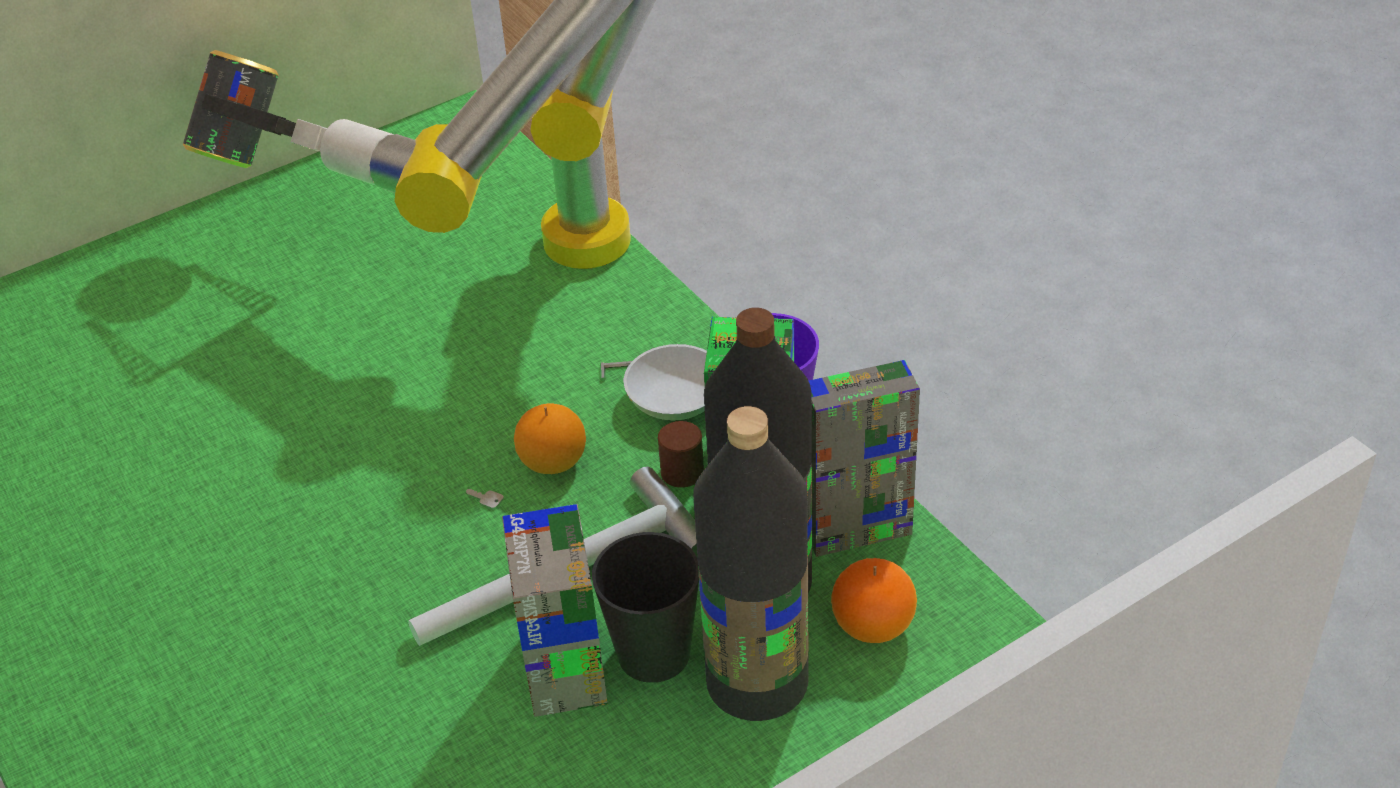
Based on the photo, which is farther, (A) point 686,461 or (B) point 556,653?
(A) point 686,461

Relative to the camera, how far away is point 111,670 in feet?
5.201

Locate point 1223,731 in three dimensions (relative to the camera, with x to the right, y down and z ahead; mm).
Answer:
(371, 239, 1273)

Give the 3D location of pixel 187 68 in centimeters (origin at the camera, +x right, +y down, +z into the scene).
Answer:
(-56.6, -35.9, 198.3)

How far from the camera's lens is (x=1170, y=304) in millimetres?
3057

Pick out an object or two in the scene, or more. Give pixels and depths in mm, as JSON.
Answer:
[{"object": "bottle", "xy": [753, 573], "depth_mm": 1384}, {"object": "cylinder", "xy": [680, 453], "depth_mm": 1682}]

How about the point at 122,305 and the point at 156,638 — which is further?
the point at 122,305

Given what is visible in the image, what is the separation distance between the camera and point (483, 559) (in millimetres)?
1660

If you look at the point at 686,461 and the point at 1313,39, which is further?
the point at 1313,39

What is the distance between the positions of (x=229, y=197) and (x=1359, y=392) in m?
1.804

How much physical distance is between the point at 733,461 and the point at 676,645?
0.241m

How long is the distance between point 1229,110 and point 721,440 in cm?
230.8

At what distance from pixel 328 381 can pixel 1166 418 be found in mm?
1513

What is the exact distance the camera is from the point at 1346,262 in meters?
3.116

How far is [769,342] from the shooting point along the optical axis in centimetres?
141.7

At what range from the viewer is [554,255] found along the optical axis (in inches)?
77.19

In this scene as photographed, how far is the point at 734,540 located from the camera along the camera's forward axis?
4.465ft

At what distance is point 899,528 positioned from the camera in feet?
5.403
